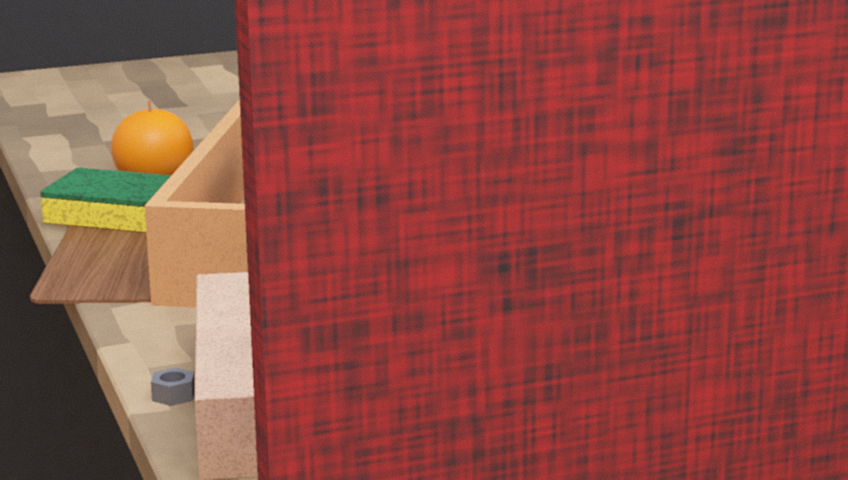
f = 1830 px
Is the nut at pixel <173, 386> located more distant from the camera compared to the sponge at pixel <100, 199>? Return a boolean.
False

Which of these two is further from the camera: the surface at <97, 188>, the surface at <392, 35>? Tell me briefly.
The surface at <97, 188>.

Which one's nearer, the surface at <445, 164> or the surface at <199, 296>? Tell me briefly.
Should be the surface at <445, 164>.

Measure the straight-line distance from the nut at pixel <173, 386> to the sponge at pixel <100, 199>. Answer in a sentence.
It's about 0.34 m.

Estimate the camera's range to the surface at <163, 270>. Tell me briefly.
Around 1.30 m.

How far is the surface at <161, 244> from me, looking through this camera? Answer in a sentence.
Its depth is about 1.29 m.

